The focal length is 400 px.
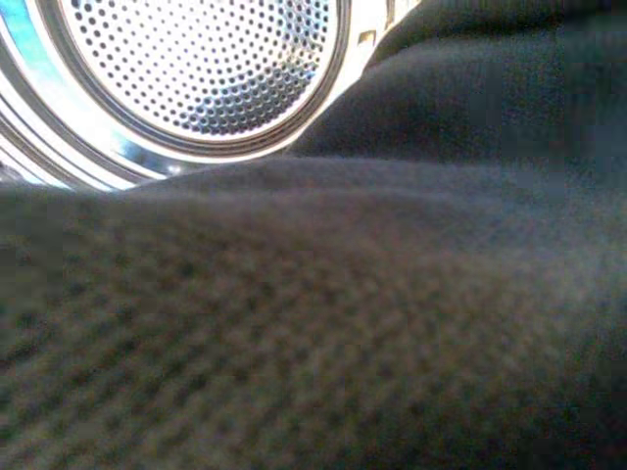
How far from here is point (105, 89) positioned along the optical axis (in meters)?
0.47

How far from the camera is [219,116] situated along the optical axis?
0.52 meters

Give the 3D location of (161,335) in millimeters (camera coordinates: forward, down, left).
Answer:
(55, 14, 21)

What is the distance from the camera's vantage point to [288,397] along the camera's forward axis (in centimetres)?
4.9

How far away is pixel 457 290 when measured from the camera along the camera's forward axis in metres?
0.07

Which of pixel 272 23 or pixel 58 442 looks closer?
pixel 58 442

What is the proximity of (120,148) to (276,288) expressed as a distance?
1.629 ft

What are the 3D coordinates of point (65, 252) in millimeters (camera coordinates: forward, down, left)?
(55, 3, 35)

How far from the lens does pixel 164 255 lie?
5.9cm

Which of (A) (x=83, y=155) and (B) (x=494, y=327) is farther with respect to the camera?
(A) (x=83, y=155)

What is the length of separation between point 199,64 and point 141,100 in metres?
0.08

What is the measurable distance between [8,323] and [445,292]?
6.2 cm

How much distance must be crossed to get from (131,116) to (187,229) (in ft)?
1.62

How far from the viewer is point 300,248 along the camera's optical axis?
6.3 centimetres

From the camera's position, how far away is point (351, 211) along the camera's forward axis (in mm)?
75

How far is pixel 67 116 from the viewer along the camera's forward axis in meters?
0.45

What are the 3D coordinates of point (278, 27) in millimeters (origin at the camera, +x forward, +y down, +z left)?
(505, -261, 48)

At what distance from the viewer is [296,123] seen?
1.784 ft

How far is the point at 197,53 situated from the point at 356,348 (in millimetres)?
523

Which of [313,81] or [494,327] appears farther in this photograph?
[313,81]

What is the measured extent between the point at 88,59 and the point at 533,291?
1.746 feet
